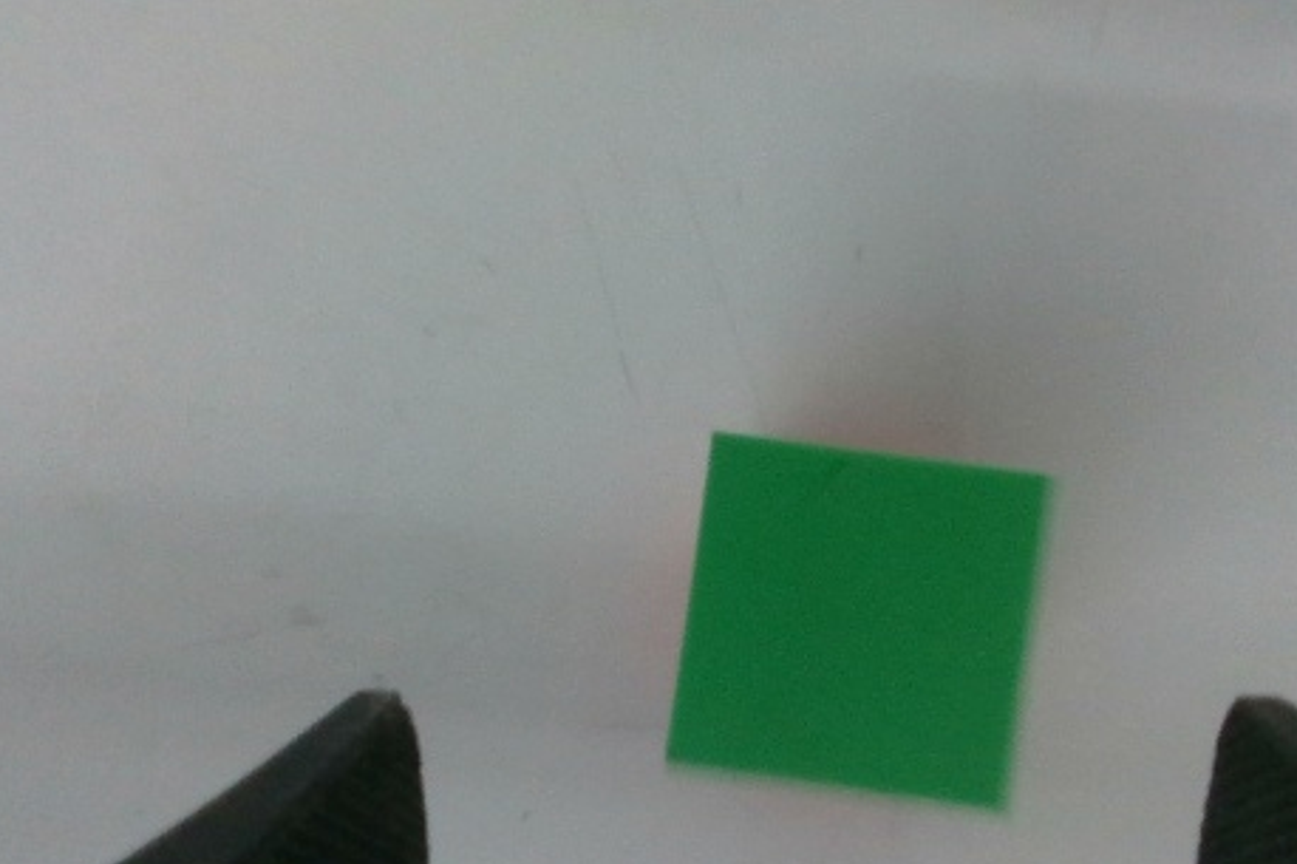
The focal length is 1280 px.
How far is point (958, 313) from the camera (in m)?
0.272
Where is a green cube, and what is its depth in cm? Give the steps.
Location: (853, 658)
Opposite edges: (692, 595), (1023, 642)
Span in the image = √((1023 - 692)² + (642 - 595)²) = 334 px
True span ≈ 4.4 cm
Distance from the camera = focal length × true span / span in the image = 1280 × 4.4 / 334 = 16.9 cm
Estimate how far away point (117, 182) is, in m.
0.272
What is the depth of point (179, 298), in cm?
27.0
